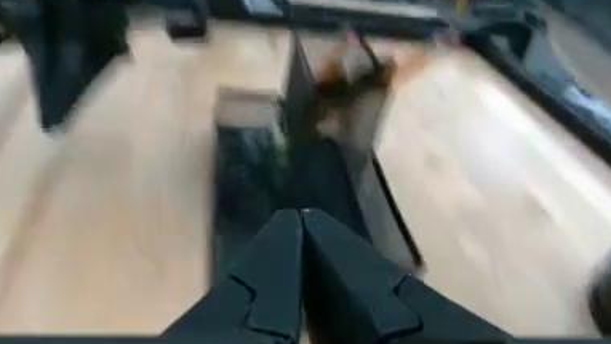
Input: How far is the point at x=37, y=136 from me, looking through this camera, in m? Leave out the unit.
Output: 0.370
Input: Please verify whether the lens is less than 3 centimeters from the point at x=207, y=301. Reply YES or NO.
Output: NO
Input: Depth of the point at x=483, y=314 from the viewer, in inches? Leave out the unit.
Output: 12.8
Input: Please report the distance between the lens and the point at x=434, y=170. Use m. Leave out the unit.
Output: 0.451
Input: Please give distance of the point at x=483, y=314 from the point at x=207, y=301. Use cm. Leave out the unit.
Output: 29.0
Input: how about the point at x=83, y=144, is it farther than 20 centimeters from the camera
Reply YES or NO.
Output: YES
